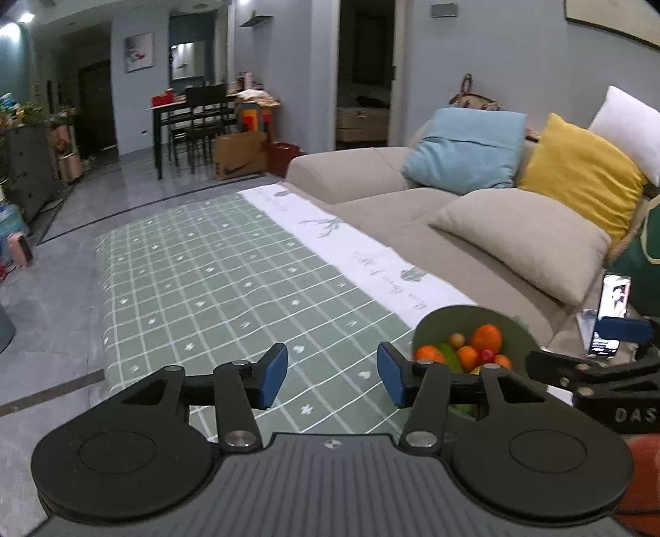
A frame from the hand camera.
sensor-to-point at (169,139) distance: 122 in
nearest pick (the point at (531,96), the point at (300,90)): the point at (531,96)
the point at (338,326) distance to camera: 19 in
